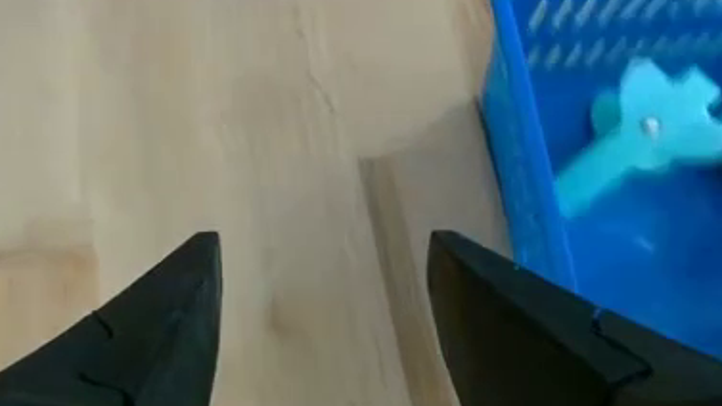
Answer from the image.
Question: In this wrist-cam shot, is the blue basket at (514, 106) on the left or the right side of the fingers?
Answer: right

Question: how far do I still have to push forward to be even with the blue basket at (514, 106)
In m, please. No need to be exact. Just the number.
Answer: 0.05

